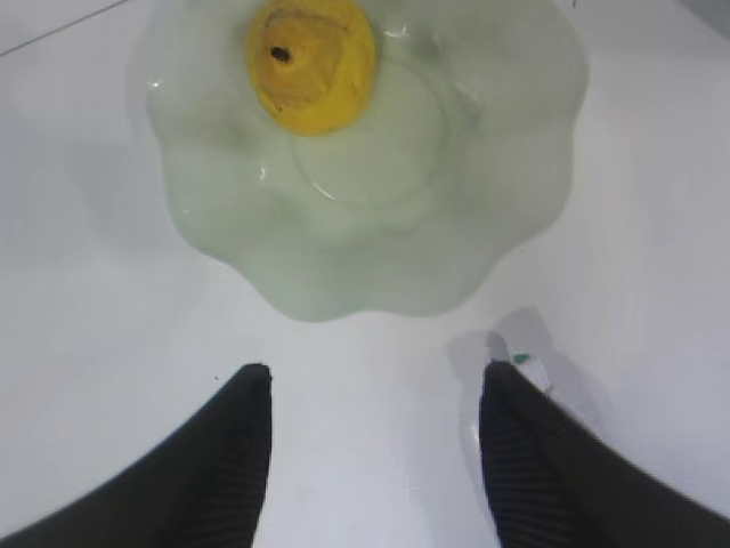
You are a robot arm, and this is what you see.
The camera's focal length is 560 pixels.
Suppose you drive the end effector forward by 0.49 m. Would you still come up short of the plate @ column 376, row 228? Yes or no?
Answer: No
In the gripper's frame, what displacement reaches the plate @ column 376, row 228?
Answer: Right: 0.003 m, down: 0.031 m, forward: 0.212 m
